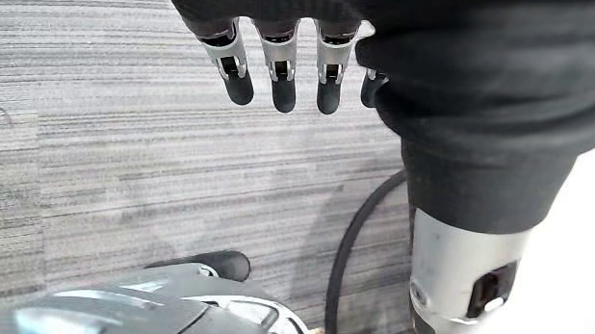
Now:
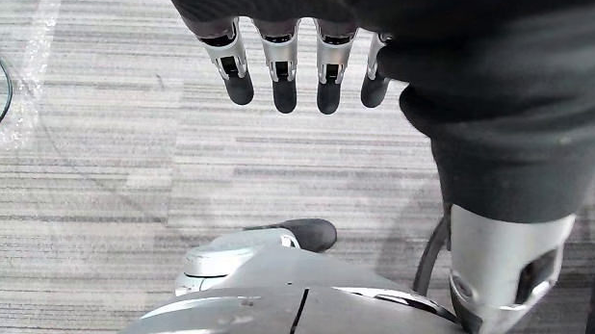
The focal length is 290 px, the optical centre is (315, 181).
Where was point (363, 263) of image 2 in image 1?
[278, 286]
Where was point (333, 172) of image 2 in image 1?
[238, 200]
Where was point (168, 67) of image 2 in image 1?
[14, 97]
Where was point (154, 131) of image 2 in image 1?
[8, 180]
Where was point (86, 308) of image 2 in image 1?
out of view
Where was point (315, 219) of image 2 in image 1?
[226, 252]
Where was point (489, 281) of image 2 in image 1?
on the gripper
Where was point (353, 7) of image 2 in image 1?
on the gripper
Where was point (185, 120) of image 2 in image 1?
[48, 162]
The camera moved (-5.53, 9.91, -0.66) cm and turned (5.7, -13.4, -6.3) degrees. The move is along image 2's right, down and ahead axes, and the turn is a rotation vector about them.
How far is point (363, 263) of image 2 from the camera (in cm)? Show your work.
Same point in image 1: (278, 286)
Lens distortion: small
With the camera's turn undone = (278, 286) rotated by (-5.7, 13.4, 6.3) degrees = (333, 318)
Shift in y = 318 - 263 = 55 px
Pixels from centre = 318 - 181 = 137 px
Depth = (focal length · move down - pixels from centre · move ahead) / shift = (290 · 9.91 - 137 · (-0.66)) / 55 = (2873.9 - (-90.42)) / 55 = 2964.32 / 55 = 53.9 cm
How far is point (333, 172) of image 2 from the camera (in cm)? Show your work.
Same point in image 1: (238, 200)
Lens distortion: small
With the camera's turn undone = (238, 200) rotated by (-5.7, 13.4, 6.3) degrees = (304, 223)
Shift in y = 223 - 172 = 51 px
Pixels from centre = 223 - 181 = 42 px
Depth = (focal length · move down - pixels from centre · move ahead) / shift = (290 · 9.91 - 42 · (-0.66)) / 51 = (2873.9 - (-27.72)) / 51 = 2901.62 / 51 = 56.9 cm
